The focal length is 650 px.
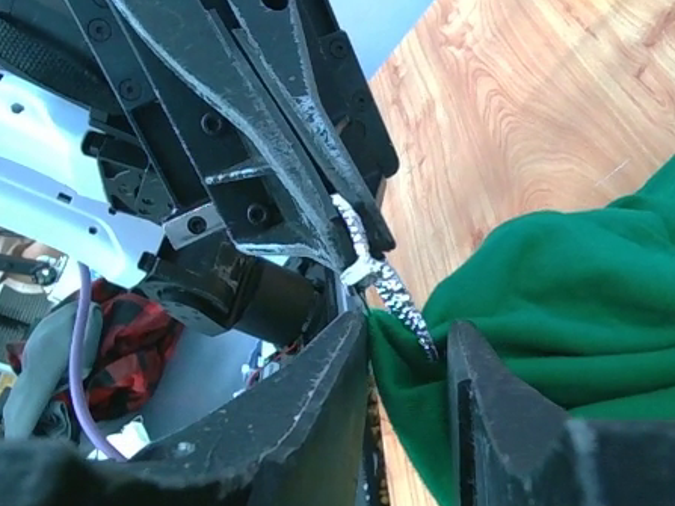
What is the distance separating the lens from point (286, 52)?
0.169m

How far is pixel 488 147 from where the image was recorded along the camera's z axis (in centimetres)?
45.4

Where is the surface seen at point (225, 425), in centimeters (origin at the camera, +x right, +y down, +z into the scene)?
(-1.4, 2.2, 8.6)

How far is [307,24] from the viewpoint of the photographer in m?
0.203

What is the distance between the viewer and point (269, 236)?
20.1cm

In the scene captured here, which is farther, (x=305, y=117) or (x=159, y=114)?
(x=159, y=114)

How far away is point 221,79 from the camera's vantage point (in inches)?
6.58

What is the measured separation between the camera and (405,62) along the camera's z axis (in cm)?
65.0

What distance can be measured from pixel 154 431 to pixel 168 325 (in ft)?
0.447

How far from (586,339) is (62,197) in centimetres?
36.2

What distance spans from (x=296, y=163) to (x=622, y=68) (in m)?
0.294

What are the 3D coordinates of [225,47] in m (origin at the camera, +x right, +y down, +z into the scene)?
(-0.028, -0.053, 0.172)

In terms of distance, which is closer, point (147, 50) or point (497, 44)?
point (147, 50)

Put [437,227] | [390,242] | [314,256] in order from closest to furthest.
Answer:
[390,242] → [314,256] → [437,227]

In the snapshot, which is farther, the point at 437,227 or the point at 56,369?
the point at 56,369

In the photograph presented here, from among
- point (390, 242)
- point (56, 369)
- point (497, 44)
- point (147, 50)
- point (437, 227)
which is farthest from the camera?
point (56, 369)

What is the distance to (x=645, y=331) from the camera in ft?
0.674

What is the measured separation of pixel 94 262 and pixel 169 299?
0.056m

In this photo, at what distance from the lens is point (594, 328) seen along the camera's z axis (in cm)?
20.1

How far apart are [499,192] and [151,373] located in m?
0.561

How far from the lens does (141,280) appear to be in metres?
0.478

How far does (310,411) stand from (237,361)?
59.6cm

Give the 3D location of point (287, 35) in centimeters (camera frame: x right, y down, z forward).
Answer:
(-1.2, -5.7, 17.2)
